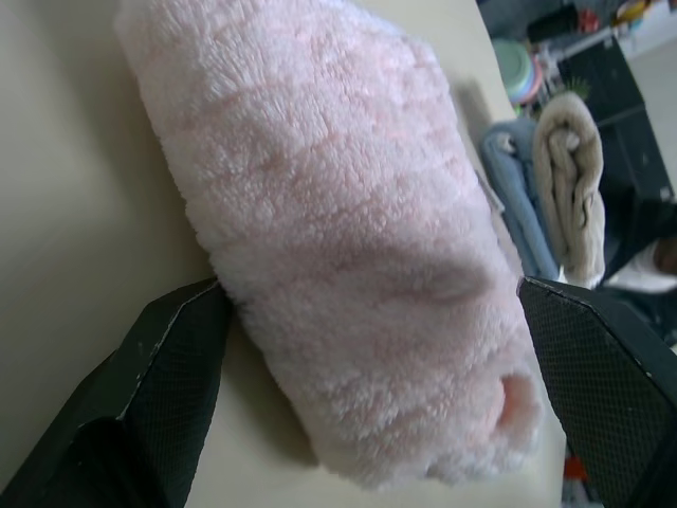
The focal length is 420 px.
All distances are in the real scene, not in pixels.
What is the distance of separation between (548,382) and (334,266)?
51 mm

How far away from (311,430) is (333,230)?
4.2 centimetres

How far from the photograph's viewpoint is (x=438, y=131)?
0.382ft

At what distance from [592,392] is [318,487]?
0.056m

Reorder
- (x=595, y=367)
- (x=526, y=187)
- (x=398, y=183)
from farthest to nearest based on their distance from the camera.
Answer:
(x=526, y=187), (x=398, y=183), (x=595, y=367)

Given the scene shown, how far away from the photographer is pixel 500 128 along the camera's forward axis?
1.189ft

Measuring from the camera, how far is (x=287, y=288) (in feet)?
0.273

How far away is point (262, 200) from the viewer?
0.082 metres

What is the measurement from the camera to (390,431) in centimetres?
8.4

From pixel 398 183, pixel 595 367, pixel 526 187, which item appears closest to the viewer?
pixel 595 367

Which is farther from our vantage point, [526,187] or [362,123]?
[526,187]

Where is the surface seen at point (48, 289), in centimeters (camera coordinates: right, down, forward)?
(-4.8, 0.5, 6.9)

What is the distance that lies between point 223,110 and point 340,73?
30mm

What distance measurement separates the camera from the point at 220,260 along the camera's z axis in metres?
0.082

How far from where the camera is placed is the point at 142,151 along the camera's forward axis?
0.267ft

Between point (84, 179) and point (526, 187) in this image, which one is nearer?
point (84, 179)

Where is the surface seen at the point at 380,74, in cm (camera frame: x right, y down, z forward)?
(1.1, -4.8, 11.0)

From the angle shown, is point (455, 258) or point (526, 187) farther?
point (526, 187)

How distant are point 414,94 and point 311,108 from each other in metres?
0.046

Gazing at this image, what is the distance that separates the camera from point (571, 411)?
0.257ft

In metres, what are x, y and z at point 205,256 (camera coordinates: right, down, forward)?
(-0.027, 0.000, 0.087)

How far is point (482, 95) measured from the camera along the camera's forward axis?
1.481 feet

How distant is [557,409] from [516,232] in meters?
0.315
